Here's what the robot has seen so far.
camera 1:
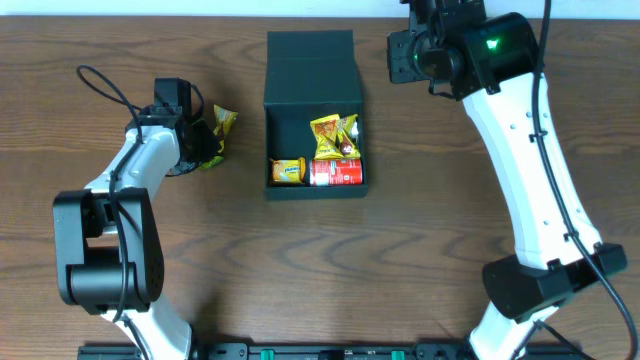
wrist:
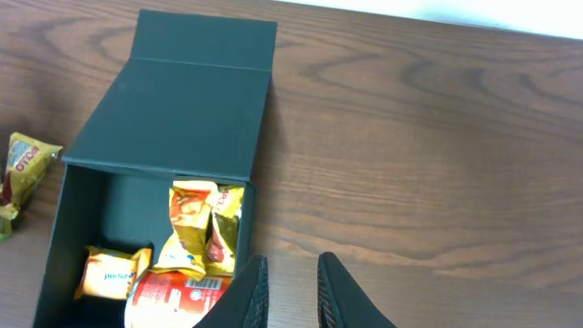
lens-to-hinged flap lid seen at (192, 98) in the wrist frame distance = 15 inches
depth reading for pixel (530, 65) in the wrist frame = 17 inches
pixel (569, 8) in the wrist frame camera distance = 16 inches
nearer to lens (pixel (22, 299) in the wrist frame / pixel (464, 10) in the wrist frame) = pixel (22, 299) in the wrist frame
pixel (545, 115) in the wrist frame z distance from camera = 17 inches
